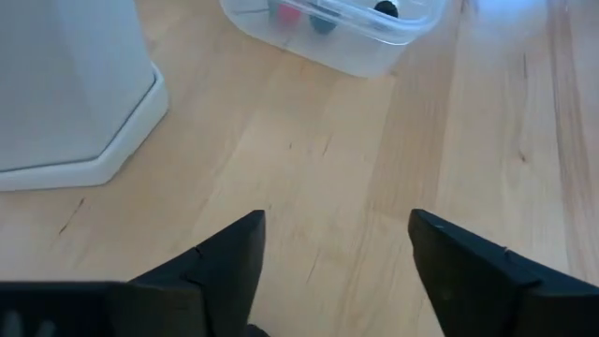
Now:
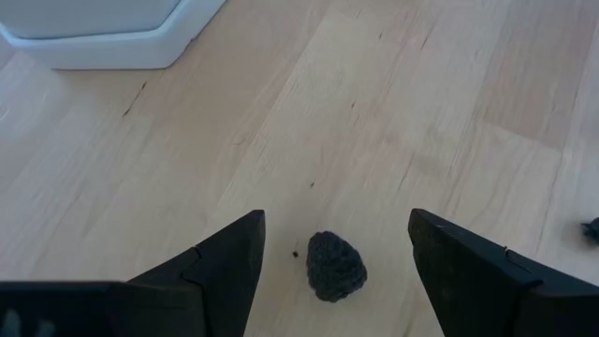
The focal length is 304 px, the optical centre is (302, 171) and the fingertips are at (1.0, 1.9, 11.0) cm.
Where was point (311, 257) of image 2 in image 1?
out of view
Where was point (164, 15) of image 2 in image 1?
[103, 146]
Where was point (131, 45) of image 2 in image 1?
[71, 172]
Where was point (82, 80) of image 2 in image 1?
[23, 198]
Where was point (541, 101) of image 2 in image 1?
[413, 191]
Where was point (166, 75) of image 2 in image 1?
[103, 190]
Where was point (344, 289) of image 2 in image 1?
out of view
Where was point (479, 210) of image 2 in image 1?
[373, 290]
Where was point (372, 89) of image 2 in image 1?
[285, 192]
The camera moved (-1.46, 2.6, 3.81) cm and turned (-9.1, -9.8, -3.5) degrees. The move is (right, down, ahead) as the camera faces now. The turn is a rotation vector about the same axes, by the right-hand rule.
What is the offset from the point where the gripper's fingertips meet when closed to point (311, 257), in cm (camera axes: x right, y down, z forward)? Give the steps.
Same point in image 1: out of view, so can't triangulate
Estimated depth ≈ 12.9 cm
Right of the camera = (x − centre x) × depth ÷ focal length = (311 − 302) × 12.9 ÷ 304 = 0.4 cm
Down from the camera = (y − centre y) × depth ÷ focal length = (257 − 171) × 12.9 ÷ 304 = 3.6 cm
From the fingertips = (right, down, depth) − fingertips = (0.4, 3.6, 12.9) − (1.0, 1.9, 11.0) = (-0.6, 1.7, 1.9) cm
Would closing now pinch that exact spot? no
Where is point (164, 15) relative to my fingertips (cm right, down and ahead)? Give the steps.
Same point in image 1: (103, 146)
Lens distortion: small
Corrected for the turn = (103, 146) rotated by (9.1, 9.8, 3.5) degrees = (169, 91)
Disparity in y = 91 − 15 = 76 px
Pixels from centre = 91 − 171 = -80 px
Depth = (focal length × move down − pixels from centre × move ahead) ÷ disparity = (304 × 2.6 − (-80) × 3.81) ÷ 76 = (790.4 − (-304.8)) ÷ 76 = 1095.2 ÷ 76 = 14.4 cm
Right of the camera = (x − centre x) × depth ÷ focal length = (164 − 302) × 14.4 ÷ 304 = -6.5 cm
Down from the camera = (y − centre y) × depth ÷ focal length = (15 − 171) × 14.4 ÷ 304 = -7.4 cm
From the fingertips = (right, down, depth) − fingertips = (-6.5, -7.4, 14.4) − (1.0, 1.9, 11.0) = (-7.5, -9.3, 3.4) cm
Would closing now pinch that exact spot? no
